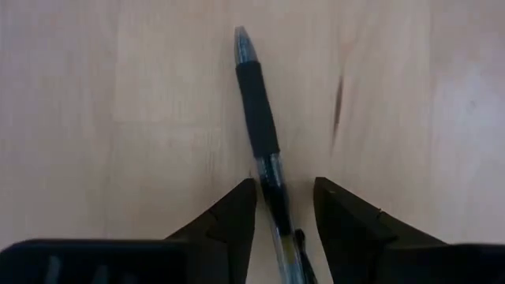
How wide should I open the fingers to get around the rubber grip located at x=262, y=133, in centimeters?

Around 1 centimeter across.

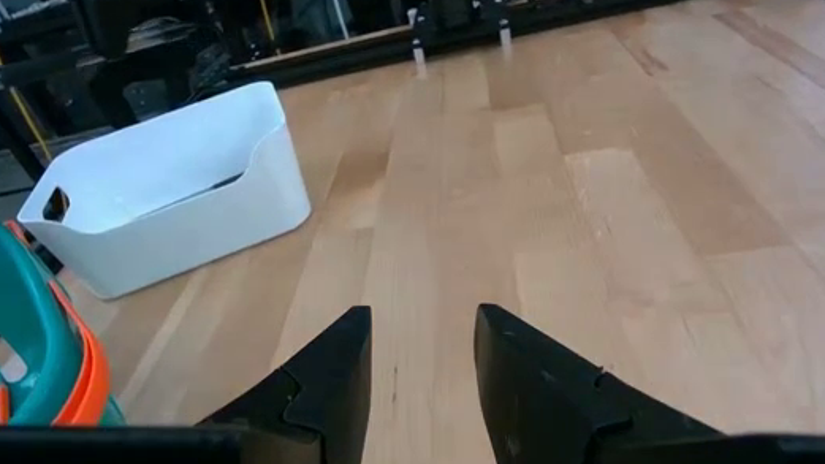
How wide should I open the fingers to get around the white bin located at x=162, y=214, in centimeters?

Around 18 centimeters across.

